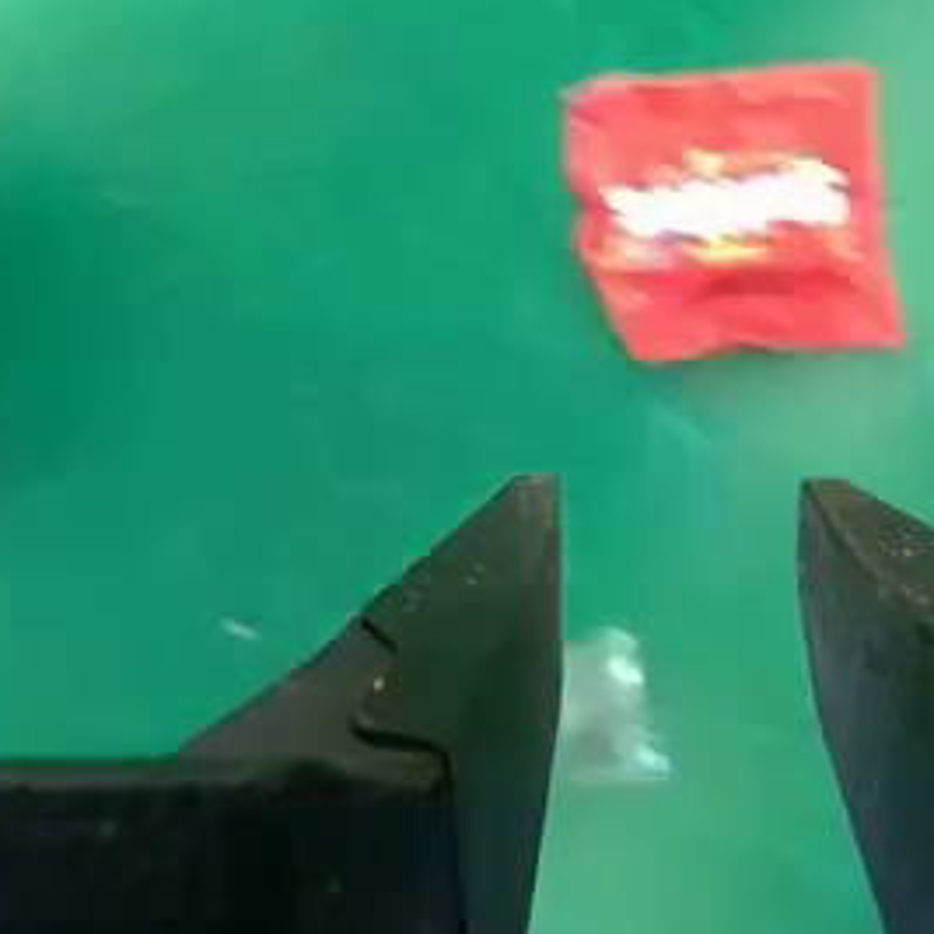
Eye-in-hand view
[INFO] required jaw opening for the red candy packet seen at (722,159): 8 cm
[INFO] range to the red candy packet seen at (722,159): 29 cm
